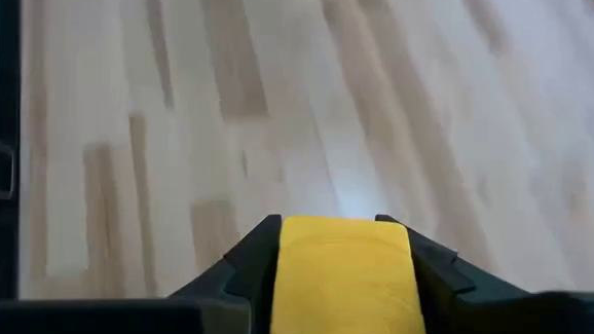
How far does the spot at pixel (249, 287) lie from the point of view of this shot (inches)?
Roughly 2.7 in.
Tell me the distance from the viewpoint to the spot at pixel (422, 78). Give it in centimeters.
Somewhere near 36.3 cm.
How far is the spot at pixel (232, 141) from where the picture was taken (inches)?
I'd say 12.8 in.
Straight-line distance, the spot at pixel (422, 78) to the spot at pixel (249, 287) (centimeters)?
35.1 cm
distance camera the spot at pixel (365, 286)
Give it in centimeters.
7.4 cm from the camera.
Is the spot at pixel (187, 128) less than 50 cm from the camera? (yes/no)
Yes.
